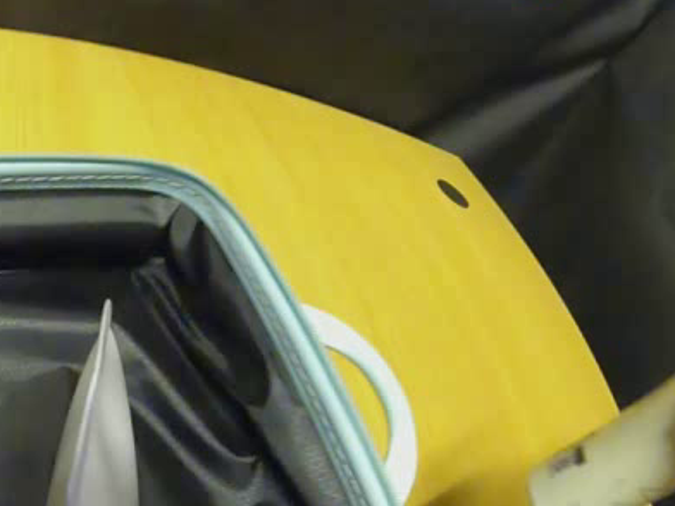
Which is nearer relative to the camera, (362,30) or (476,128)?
(362,30)

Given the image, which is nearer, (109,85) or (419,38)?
(109,85)

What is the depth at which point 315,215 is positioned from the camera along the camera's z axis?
485 mm

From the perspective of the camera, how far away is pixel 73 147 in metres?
0.376

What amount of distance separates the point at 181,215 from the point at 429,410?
0.232 metres

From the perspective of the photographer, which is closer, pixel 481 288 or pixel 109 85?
pixel 109 85

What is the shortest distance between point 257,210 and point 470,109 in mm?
546

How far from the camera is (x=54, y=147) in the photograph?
0.364m

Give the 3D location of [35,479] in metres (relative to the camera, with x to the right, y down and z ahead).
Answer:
(-0.119, 0.107, 0.183)

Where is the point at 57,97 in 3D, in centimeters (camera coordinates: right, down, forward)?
(-22.4, -16.2, 41.6)

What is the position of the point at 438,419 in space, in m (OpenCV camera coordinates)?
(0.080, 0.127, 0.380)

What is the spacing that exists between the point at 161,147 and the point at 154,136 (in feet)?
0.053

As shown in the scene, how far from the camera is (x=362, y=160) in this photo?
0.649m

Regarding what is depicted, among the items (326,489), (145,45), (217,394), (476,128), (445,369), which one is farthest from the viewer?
(476,128)

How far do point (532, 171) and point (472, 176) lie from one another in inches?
4.18

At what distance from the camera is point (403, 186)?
66.2 cm

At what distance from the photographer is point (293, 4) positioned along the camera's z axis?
0.575 meters

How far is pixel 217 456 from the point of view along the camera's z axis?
239 millimetres

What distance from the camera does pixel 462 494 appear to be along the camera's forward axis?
1.129 feet

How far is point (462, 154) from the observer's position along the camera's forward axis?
89.1 cm

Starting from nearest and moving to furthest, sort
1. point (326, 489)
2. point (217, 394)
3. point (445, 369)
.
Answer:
1. point (326, 489)
2. point (217, 394)
3. point (445, 369)

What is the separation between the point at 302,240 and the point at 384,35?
38.3 cm

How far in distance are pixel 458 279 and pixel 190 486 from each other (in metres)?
0.401
